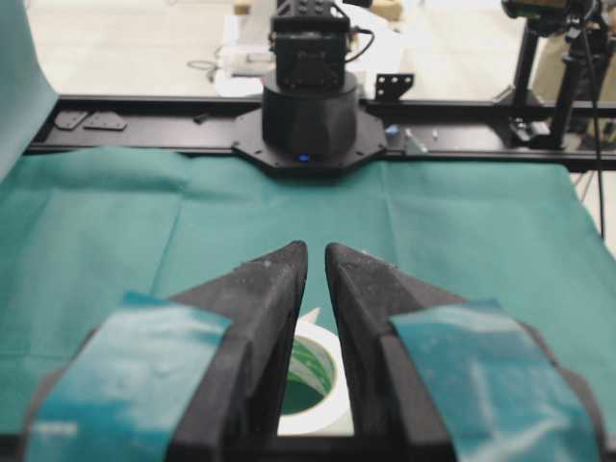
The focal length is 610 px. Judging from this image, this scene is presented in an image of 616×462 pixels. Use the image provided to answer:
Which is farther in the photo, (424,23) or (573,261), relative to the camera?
(424,23)

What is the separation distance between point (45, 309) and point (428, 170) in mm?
491

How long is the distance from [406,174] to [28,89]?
0.56 meters

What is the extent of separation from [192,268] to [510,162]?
1.482 feet

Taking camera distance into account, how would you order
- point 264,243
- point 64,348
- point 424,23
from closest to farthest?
1. point 64,348
2. point 264,243
3. point 424,23

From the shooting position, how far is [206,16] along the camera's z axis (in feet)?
13.74

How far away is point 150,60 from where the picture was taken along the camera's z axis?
3457 millimetres

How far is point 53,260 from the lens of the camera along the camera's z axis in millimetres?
657

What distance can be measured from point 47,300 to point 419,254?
15.29 inches

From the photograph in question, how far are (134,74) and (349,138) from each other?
2731mm

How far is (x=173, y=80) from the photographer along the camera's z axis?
3.22 m

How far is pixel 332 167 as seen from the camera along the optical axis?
771mm

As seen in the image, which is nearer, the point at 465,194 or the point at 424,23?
the point at 465,194

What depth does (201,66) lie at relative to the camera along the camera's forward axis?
11.091 feet

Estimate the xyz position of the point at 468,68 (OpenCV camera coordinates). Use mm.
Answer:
(895, -827, 3200)

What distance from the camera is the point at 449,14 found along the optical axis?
13.259ft

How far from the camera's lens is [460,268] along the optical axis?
65.1cm

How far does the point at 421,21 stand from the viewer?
3904mm

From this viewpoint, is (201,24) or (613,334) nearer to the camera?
(613,334)

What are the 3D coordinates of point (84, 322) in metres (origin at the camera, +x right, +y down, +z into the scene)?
(-0.202, 0.091, 0.579)

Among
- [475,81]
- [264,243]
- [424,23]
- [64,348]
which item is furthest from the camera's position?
[424,23]

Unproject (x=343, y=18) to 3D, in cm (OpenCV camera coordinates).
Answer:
(5.5, -25.0, 73.7)

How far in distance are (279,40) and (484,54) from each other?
2958mm
